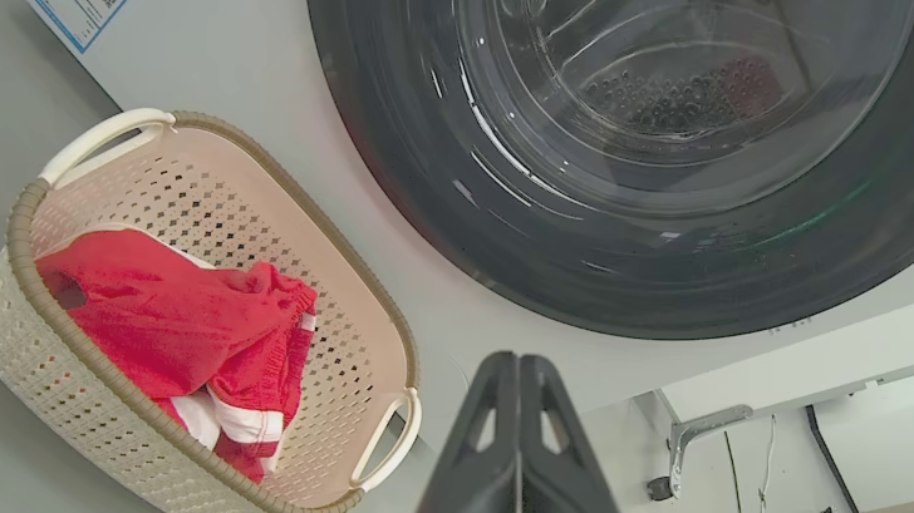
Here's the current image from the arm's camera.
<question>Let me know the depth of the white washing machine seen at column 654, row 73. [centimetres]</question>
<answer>Roughly 44.5 centimetres.</answer>
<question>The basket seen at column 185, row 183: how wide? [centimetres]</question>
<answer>Roughly 26.9 centimetres.</answer>
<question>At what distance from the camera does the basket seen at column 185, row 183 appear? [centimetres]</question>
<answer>Roughly 47.1 centimetres.</answer>
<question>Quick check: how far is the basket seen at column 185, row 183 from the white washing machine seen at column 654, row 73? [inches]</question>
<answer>Roughly 14.2 inches.</answer>
